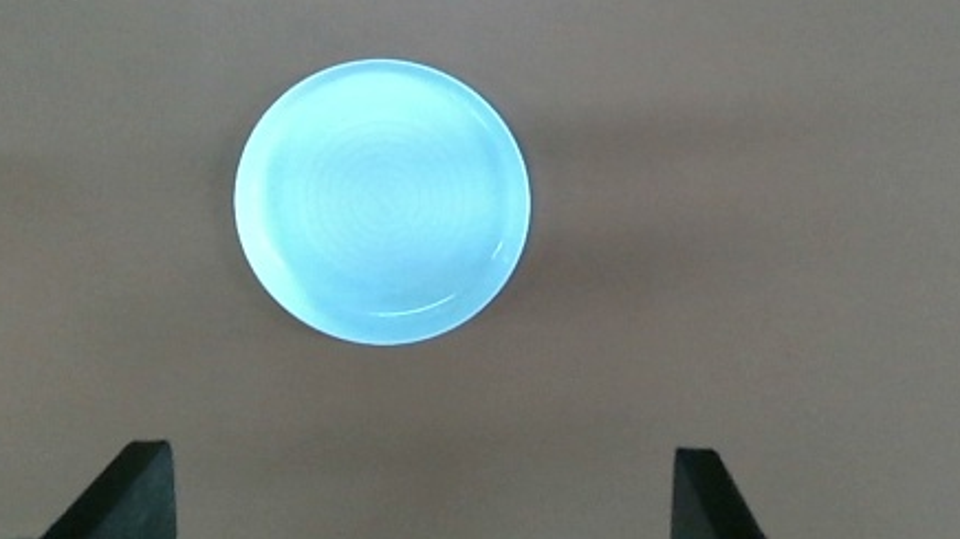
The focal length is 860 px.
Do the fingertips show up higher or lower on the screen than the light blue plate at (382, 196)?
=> lower
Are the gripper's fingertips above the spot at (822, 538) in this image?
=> yes
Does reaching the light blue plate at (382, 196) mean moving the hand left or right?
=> left
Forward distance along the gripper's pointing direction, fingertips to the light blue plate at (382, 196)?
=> 38.8 centimeters
